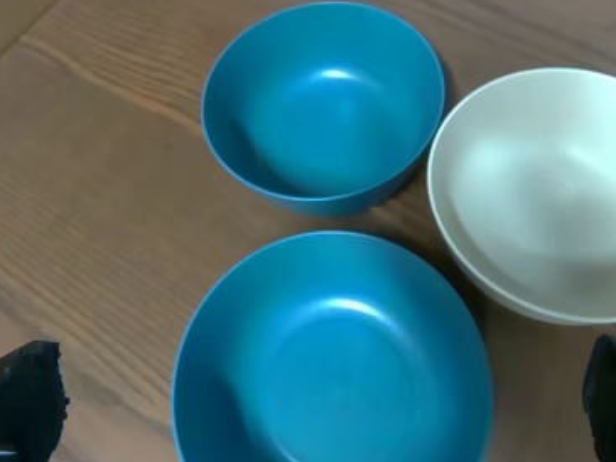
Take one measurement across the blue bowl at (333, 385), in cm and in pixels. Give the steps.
Physical size ≈ 16.7 cm
Edge pixels: (179, 354), (485, 354)
Size in the image = 485 - 179 = 306 px
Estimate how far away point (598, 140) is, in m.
0.38
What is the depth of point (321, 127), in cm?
44.3
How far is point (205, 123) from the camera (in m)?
0.39
